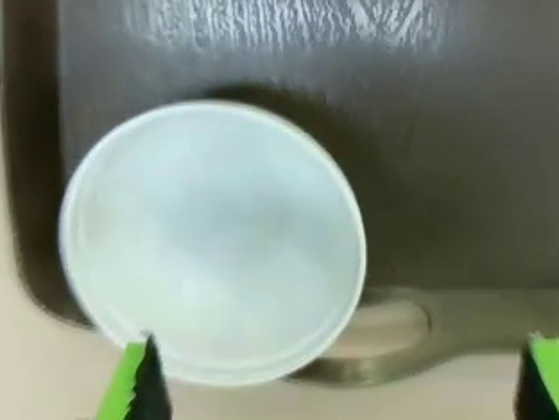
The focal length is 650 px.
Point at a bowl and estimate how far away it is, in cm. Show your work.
Position in the image: (212, 241)
Endpoints: (60, 244), (366, 244)
Span in the image = 366 − 60 = 306 px
True span ≈ 11.8 cm
Distance = focal length × true span ÷ span in the image = 650 × 11.8 ÷ 306 = 25.1 cm
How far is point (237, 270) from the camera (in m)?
0.274
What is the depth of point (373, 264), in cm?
29.1
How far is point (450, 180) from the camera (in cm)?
27.8
